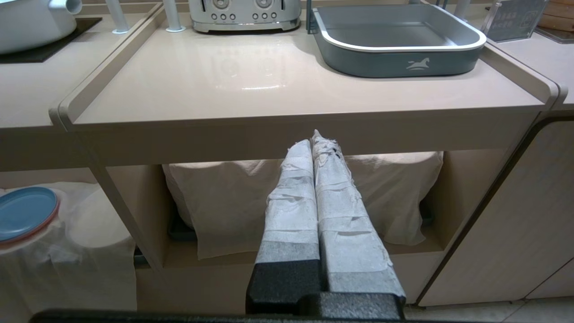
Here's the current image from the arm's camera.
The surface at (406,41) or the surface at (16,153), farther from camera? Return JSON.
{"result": "surface at (406,41)"}

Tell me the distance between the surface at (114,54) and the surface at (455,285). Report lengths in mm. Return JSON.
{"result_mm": 1227}

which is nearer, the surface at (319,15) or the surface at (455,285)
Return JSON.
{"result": "surface at (319,15)"}

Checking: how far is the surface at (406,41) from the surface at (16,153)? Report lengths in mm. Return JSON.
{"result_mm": 880}

